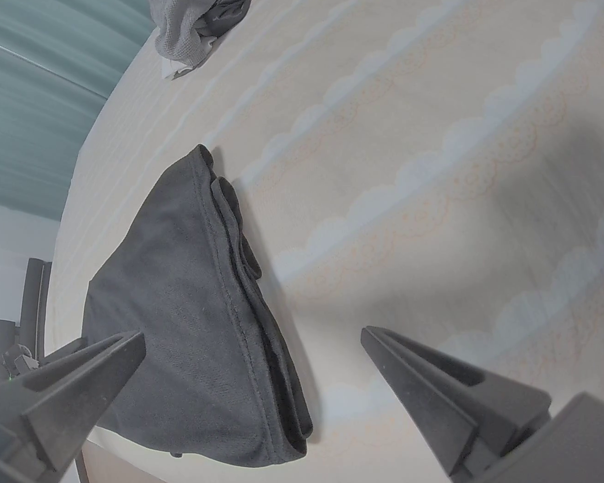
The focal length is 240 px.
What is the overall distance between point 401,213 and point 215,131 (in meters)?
0.181

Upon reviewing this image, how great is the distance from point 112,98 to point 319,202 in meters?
1.235

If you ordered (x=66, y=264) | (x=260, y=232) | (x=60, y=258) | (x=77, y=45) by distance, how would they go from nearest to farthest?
(x=260, y=232)
(x=66, y=264)
(x=60, y=258)
(x=77, y=45)

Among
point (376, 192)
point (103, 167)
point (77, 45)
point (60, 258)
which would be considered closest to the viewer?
point (376, 192)

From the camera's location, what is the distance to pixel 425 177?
10.7 centimetres

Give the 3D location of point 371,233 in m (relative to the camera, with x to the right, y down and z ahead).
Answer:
(0.033, -0.003, 0.116)

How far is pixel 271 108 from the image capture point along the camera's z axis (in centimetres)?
16.8

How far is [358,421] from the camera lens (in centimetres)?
9.9

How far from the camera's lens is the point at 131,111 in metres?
0.418

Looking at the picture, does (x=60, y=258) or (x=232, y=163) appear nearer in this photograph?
(x=232, y=163)

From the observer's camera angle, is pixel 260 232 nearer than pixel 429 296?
No

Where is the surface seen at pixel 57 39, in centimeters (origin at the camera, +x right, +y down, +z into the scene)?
(-128.8, -111.9, 56.4)

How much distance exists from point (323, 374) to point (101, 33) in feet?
5.634

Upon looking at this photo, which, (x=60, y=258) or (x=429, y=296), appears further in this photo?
(x=60, y=258)

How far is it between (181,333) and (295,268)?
0.099 m

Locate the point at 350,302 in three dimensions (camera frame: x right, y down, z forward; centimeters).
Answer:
(2.3, 2.9, 11.5)

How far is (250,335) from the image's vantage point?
124mm

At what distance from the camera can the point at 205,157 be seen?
0.181m

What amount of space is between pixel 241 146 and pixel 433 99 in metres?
0.138

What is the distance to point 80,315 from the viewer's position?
334 millimetres

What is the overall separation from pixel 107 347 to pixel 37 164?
7.685 ft

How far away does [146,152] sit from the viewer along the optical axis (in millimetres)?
287

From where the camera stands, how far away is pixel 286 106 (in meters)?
0.160
